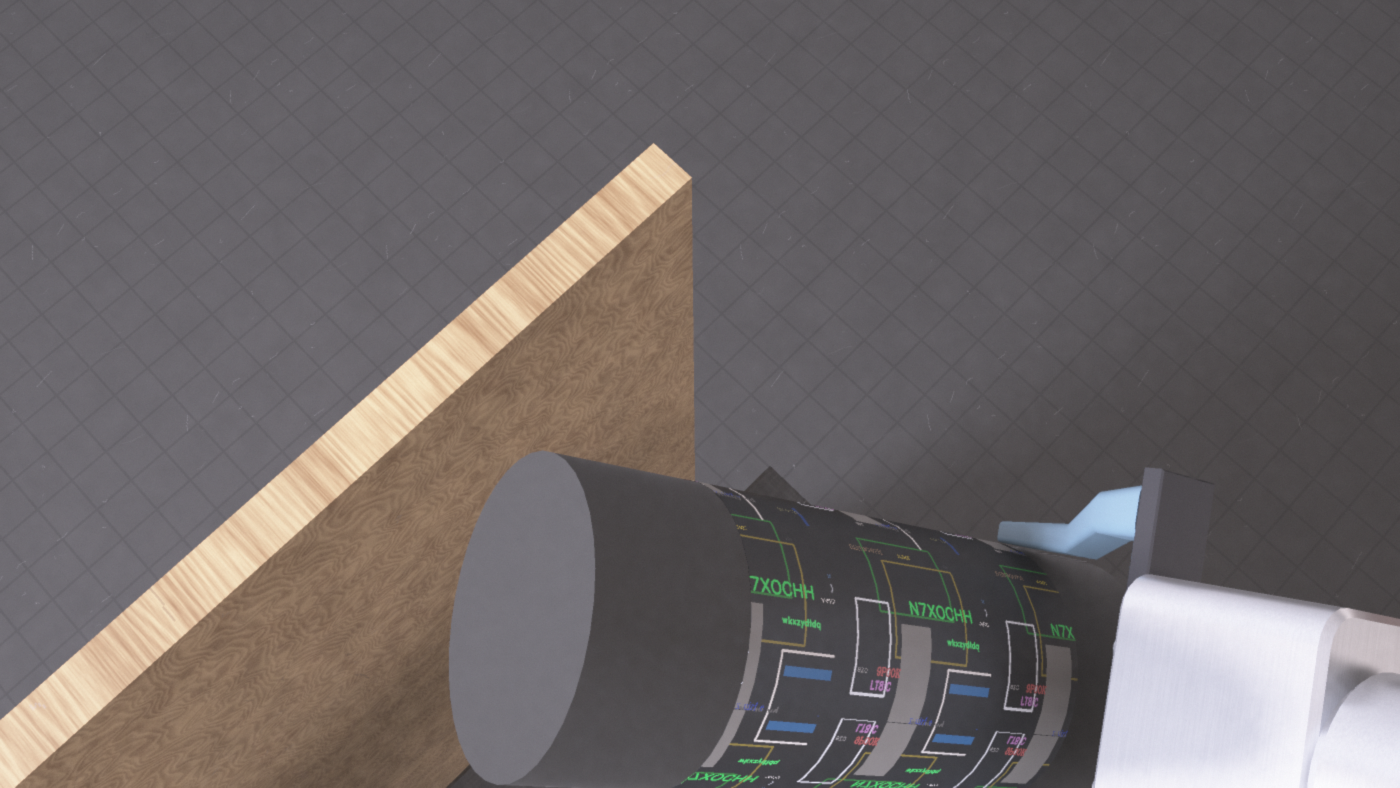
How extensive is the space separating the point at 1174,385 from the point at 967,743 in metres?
1.46

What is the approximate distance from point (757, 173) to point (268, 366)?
29.51 inches

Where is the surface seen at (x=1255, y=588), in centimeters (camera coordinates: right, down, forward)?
(73.3, 25.7, 154.7)

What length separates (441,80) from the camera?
1772 mm

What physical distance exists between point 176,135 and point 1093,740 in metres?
1.74

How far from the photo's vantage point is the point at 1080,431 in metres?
1.61

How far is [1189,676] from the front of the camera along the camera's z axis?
0.27 m

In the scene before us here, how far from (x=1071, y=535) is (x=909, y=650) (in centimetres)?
6.5

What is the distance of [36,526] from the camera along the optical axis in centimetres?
156.9

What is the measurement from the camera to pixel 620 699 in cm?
24.5

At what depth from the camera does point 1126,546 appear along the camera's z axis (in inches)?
61.55

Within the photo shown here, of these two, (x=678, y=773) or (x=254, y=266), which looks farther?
(x=254, y=266)

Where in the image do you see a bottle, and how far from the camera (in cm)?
[764, 643], 26.3 cm

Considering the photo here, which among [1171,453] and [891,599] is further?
[1171,453]

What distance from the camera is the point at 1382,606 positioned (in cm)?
154.0

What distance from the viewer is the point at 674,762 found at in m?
0.26

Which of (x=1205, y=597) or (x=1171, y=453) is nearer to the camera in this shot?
(x=1205, y=597)

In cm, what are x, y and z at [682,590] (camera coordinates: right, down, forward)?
(-0.4, 4.3, 25.4)
